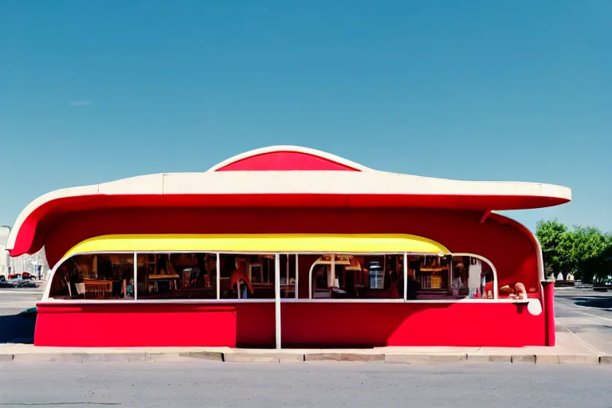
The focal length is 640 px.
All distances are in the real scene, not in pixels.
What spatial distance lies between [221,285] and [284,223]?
2021mm

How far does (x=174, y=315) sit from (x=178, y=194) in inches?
106

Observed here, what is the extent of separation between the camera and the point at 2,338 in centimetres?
1622

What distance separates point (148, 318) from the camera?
14086mm

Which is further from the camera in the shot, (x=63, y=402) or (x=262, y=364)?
(x=262, y=364)

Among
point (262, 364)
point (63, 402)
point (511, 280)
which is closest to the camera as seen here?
point (63, 402)

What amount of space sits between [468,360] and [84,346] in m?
8.21

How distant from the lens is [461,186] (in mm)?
13484

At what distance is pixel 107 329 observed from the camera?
46.2 feet

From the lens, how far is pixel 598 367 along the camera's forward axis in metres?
12.3

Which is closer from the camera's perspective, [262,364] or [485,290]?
[262,364]

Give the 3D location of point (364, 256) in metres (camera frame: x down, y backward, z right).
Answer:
(1.25, -15.12, 1.39)

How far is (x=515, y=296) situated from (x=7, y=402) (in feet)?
34.3

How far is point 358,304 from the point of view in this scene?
1412 cm

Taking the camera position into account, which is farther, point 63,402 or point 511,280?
point 511,280

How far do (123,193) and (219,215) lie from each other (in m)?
2.24

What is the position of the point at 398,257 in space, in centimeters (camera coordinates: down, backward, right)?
(126, -1498, 216)

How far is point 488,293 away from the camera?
47.9 ft

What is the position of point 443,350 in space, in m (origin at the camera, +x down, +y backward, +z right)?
(3.09, -13.51, 2.91)

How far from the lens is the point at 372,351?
13.2 metres

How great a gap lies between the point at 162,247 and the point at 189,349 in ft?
7.43

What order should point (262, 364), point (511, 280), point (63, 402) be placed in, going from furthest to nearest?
point (511, 280) > point (262, 364) > point (63, 402)

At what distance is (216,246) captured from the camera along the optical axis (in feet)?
45.4
